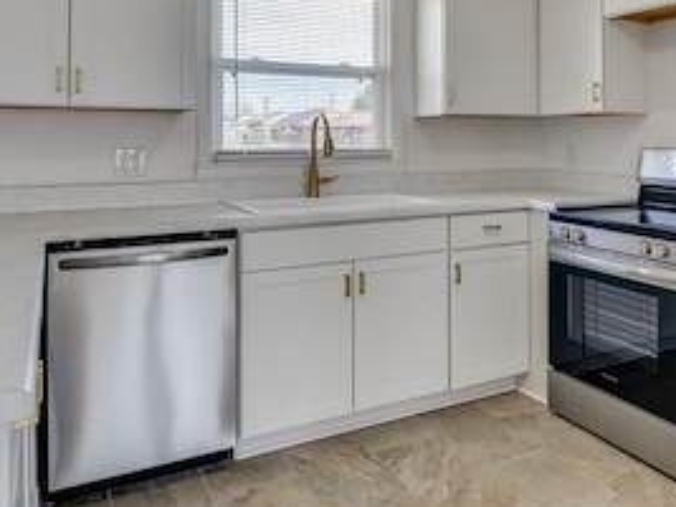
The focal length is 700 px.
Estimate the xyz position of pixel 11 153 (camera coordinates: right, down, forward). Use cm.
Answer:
(-127, -43, 298)

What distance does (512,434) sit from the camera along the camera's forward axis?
3.00 meters

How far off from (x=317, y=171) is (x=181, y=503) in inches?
59.9

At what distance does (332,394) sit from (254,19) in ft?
5.68

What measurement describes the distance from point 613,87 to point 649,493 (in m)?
1.77

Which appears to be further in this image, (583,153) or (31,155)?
(583,153)

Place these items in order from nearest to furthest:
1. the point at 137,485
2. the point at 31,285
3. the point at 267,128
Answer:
the point at 31,285 → the point at 137,485 → the point at 267,128

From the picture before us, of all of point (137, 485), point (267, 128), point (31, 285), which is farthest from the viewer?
point (267, 128)

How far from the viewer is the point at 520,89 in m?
3.55

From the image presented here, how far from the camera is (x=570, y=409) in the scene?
3051 mm

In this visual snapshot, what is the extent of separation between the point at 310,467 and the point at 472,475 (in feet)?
2.03

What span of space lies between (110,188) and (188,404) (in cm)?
99

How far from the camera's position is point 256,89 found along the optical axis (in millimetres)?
3322

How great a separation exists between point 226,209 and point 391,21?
4.47ft

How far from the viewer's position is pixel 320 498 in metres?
2.63

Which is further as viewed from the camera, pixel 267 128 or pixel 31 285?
pixel 267 128

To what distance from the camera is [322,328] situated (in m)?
2.90

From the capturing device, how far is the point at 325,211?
9.32ft

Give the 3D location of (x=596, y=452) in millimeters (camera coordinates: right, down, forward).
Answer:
(1044, 775, 2798)

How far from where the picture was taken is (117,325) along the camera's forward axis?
102 inches

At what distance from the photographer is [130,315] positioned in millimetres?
2602

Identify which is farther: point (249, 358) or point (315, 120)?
point (315, 120)

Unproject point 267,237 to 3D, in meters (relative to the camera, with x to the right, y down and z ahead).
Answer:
(-0.25, -0.08, 2.76)
